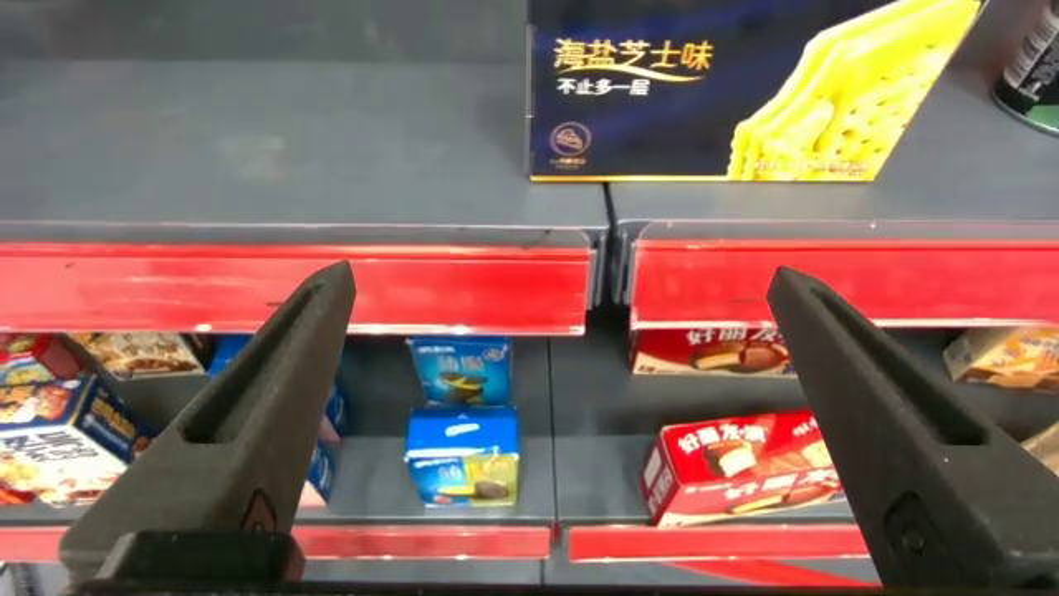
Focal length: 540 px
The blue box @ (460,449) has a width of 0.098 metres.
The blue box @ (460,449) lies at roughly 0.474 metres from the camera.
The distance between the camera and the can @ (1028,85) comes out to 0.273 metres.
